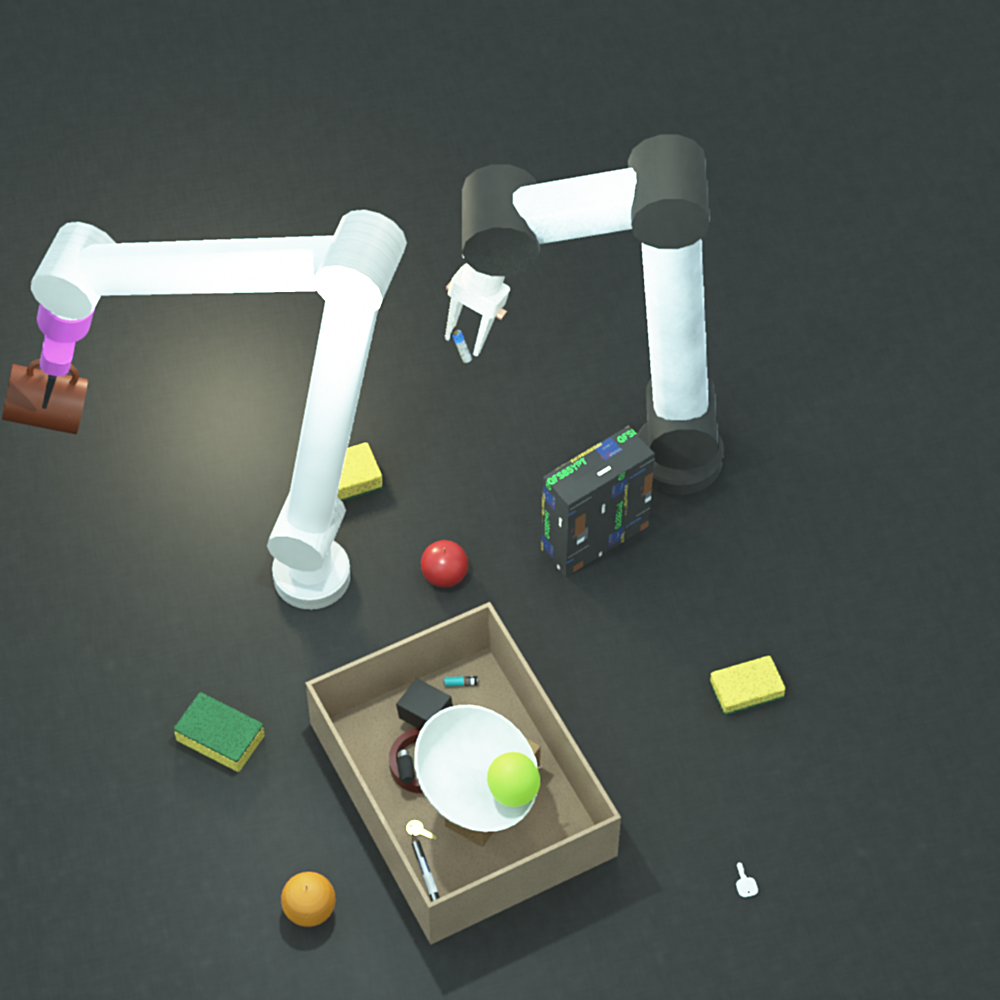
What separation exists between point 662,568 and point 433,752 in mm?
532

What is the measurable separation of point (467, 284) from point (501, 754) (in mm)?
678

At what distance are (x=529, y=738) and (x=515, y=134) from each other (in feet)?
3.96

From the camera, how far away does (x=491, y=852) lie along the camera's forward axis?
360.1 cm

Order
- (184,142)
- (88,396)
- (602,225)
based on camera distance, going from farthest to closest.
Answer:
(184,142), (88,396), (602,225)

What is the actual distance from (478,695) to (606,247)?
90.2 cm

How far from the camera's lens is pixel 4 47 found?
4.51 m

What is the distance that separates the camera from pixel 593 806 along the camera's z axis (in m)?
3.59

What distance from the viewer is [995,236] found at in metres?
4.26

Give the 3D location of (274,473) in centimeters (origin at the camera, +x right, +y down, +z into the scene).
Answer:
(-35.8, -4.2, 398.1)

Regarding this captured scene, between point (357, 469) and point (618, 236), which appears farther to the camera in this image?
point (618, 236)

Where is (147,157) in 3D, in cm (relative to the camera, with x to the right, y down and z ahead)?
(-61.3, -59.6, 436.0)

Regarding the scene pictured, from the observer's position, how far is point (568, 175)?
4.34 metres

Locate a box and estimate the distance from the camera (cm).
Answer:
[596, 500], 375.2 cm

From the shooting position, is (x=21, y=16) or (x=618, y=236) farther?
(x=21, y=16)

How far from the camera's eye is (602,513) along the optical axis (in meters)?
3.79

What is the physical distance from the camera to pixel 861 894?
3568mm

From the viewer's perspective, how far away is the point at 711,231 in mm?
4267

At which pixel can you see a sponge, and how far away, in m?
[747, 685], 3.731 m
